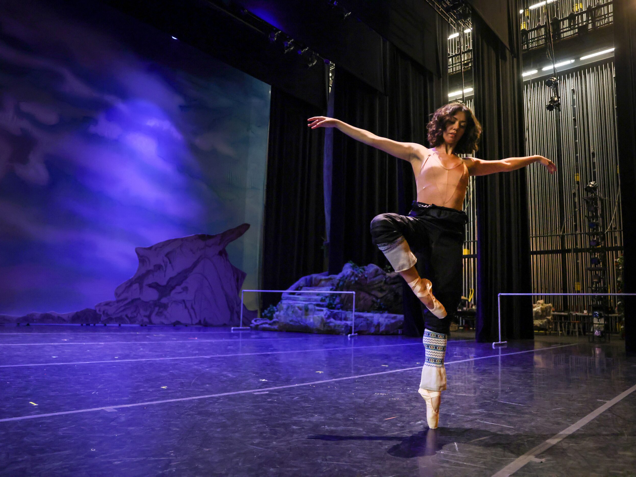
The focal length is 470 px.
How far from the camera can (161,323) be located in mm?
9498

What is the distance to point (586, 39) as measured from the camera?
10423 millimetres

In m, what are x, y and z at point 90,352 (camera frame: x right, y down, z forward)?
(-1.94, 0.97, 4.02)

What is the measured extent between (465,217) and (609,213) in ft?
33.1

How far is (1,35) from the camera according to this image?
789 centimetres

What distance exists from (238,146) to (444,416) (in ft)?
32.5

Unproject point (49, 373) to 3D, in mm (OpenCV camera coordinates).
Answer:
(-1594, 801, 2798)

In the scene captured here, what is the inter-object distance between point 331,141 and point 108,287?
18.8 feet

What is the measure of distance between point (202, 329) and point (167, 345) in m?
3.81

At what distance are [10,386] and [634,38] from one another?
25.1 ft

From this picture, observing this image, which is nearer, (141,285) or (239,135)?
(141,285)

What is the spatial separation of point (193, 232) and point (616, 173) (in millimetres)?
9169

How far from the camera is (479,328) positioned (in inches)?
268

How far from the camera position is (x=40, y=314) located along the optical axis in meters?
7.90

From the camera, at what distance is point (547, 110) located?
11.0 m

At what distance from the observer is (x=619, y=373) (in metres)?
3.41

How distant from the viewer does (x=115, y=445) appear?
4.62 ft

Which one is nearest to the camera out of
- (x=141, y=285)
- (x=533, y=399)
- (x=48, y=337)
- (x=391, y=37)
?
(x=533, y=399)

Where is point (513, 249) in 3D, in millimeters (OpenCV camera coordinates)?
(3068, 165, 7443)

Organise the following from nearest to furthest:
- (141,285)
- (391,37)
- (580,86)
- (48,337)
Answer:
(48,337)
(391,37)
(141,285)
(580,86)

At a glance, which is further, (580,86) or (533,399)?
(580,86)

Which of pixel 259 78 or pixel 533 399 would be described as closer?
pixel 533 399

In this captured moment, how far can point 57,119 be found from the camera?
8.37 m
